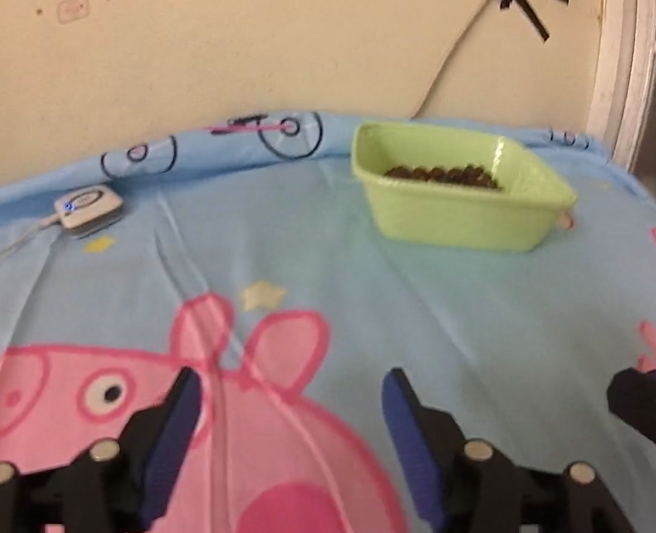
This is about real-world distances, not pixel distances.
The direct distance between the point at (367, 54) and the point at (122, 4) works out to 0.27 metres.
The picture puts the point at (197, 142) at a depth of 0.34 metres.
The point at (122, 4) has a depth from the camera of 0.27 metres.
